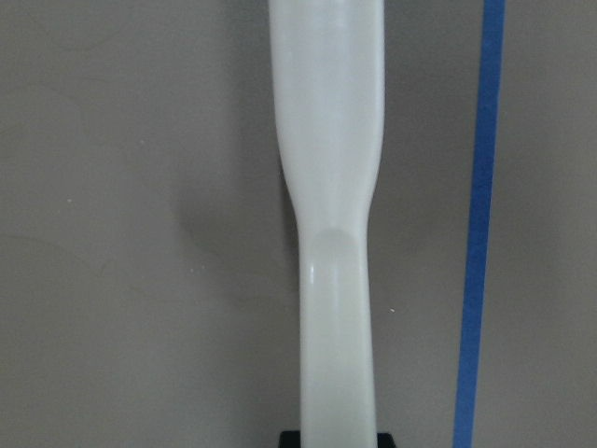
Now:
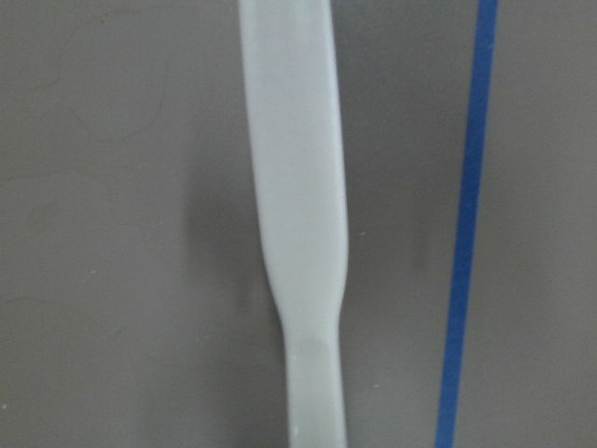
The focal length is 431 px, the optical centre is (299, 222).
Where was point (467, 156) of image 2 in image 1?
[486, 45]
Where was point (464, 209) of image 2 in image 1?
[483, 107]
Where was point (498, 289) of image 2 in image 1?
[523, 195]
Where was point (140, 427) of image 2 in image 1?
[137, 370]
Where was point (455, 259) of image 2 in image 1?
[475, 164]
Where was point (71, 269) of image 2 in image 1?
[46, 200]
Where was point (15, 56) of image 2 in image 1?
out of view
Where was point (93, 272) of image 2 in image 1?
[72, 202]
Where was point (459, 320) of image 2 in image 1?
[481, 232]
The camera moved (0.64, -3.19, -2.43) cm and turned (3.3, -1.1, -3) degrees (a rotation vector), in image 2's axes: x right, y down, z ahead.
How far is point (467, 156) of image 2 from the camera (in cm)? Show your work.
Match in image 1: (486, 45)
Lens distortion: small
With the camera's turn undone = (486, 45) rotated by (-3.3, 1.1, 3) degrees = (500, 82)
Disparity in y = 82 − 156 = -74 px
Pixels from centre = 82 − 222 = -140 px
Depth = (focal length × move down − pixels from centre × move ahead) / disparity = (431 × (-3.19) − (-140) × (-2.43)) / (-74) = (-1374.89 − 340.2) / (-74) = -1715.09 / (-74) = 23.2 cm
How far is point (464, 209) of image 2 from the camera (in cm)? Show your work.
Match in image 1: (483, 107)
Lens distortion: small
With the camera's turn undone = (483, 107) rotated by (-3.3, 1.1, 3) degrees = (496, 142)
Disparity in y = 142 − 209 = -67 px
Pixels from centre = 142 − 222 = -80 px
Depth = (focal length × move down − pixels from centre × move ahead) / disparity = (431 × (-3.19) − (-80) × (-2.43)) / (-67) = (-1374.89 − 194.4) / (-67) = -1569.29 / (-67) = 23.4 cm
